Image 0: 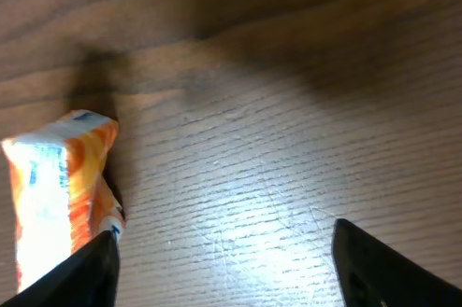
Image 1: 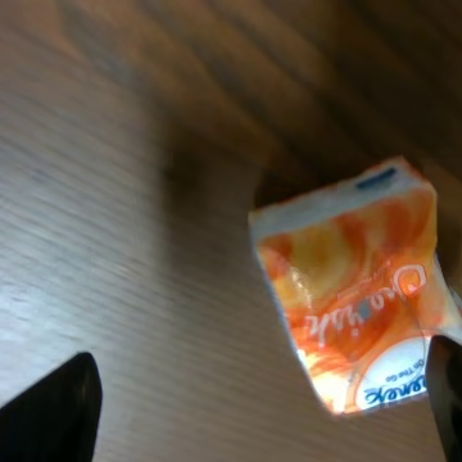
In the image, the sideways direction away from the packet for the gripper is left.
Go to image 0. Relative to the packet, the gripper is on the right.
